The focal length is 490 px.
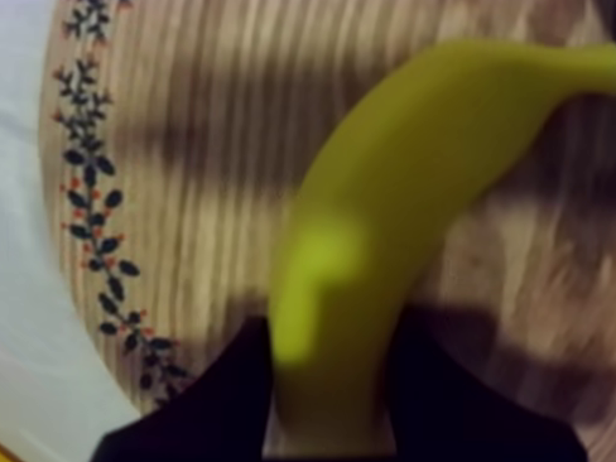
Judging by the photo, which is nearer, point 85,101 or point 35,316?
point 85,101

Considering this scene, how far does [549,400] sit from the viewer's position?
0.471 ft

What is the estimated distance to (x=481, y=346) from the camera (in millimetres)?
144

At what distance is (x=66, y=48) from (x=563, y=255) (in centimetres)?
16.8

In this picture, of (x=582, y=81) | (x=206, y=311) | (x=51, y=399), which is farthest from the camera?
(x=51, y=399)

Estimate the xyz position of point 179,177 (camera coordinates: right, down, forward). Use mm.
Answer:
(-39, -16, 145)

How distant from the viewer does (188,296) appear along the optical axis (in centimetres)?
15.5

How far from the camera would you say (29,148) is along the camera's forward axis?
0.543ft

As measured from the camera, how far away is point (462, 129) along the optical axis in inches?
4.05

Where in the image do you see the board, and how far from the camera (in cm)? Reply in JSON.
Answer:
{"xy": [150, 123], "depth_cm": 14.1}

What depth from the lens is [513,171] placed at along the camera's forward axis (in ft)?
0.42

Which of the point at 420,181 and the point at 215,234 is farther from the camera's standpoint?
the point at 215,234

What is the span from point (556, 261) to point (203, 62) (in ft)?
0.39

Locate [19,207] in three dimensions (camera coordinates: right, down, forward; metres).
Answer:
(-0.118, -0.010, 0.175)

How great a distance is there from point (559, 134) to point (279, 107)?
0.08 metres

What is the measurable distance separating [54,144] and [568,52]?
0.16 meters

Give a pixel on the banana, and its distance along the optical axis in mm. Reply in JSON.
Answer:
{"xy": [403, 211], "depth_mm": 107}

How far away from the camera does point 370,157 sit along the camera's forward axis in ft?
0.34

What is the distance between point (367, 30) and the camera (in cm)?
12.5
